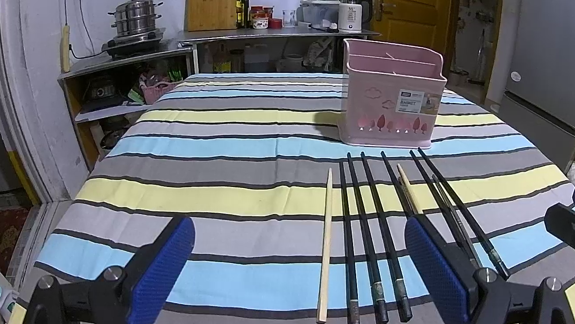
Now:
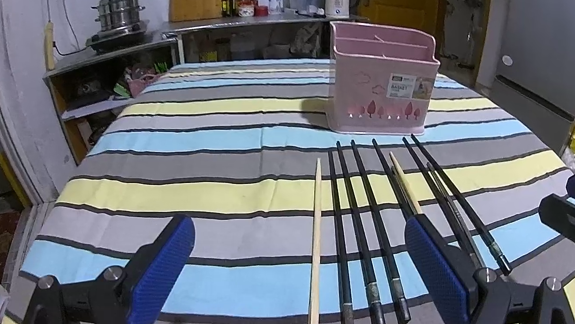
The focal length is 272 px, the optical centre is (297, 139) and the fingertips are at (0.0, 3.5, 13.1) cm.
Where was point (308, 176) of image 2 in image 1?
[319, 184]
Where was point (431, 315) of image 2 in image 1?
[432, 315]
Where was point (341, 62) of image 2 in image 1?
[354, 78]
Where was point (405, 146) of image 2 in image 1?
[412, 159]
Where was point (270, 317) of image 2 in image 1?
[282, 311]
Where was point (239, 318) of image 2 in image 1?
[253, 311]
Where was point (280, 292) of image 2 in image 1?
[291, 288]
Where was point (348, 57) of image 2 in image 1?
[360, 73]
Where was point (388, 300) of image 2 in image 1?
[391, 299]
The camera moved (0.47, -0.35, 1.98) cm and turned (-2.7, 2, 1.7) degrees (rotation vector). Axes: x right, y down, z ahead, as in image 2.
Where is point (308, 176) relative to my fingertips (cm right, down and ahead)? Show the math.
Match in image 1: (319, 184)
Lens distortion: small
Corrected for the turn = (319, 184) rotated by (2.7, -2, -1.7) degrees = (310, 170)
Disparity in y = 170 - 176 = -6 px, too small to triangulate
Estimated depth: about 29.0 cm
Right of the camera = (x - centre x) * depth / focal length = (308 - 297) * 29.0 / 272 = 1.2 cm
Down from the camera = (y - centre y) * depth / focal length = (176 - 139) * 29.0 / 272 = 3.9 cm
Offset = (right, down, depth) - fingertips = (1.2, 3.9, 29.0) - (0.0, 3.5, 13.1) = (1.2, 0.4, 15.9) cm
Would closing now pinch that exact spot? no
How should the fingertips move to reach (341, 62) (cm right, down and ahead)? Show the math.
Match in image 1: (354, 78)
Lens distortion: small
Corrected for the turn = (354, 78) rotated by (2.7, -2, -1.7) degrees = (343, 63)
Disparity in x = 343 - 341 = 2 px, too small to triangulate
Estimated depth: about 32.5 cm
Right of the camera: about 5.5 cm
Down from the camera: about -9.5 cm
Offset = (right, down, depth) - fingertips = (5.5, -9.5, 32.5) - (0.0, 3.5, 13.1) = (5.5, -13.0, 19.4) cm
Would closing now pinch that exact spot? no
